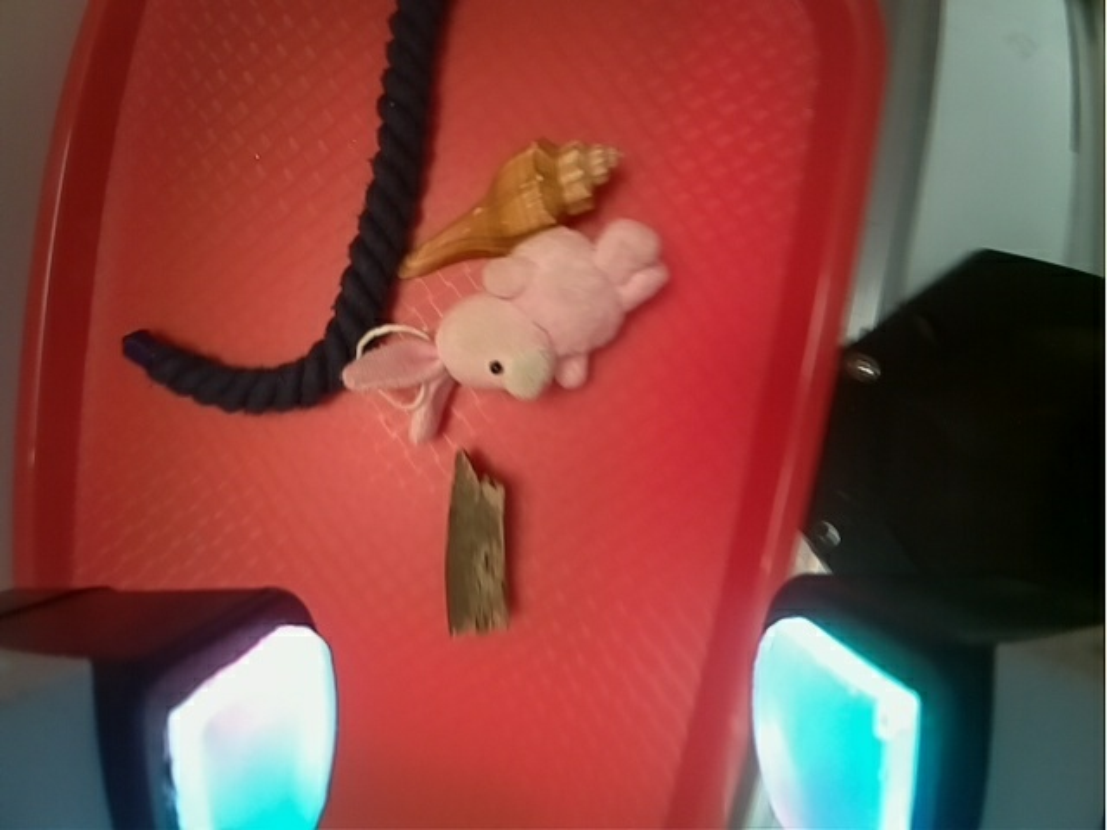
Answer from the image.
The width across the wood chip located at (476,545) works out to 2.2 cm.
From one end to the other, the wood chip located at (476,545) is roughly 6.3 cm.
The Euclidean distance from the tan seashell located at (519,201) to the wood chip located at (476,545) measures 11.8 cm.
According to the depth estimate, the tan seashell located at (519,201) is 18.2 cm from the camera.
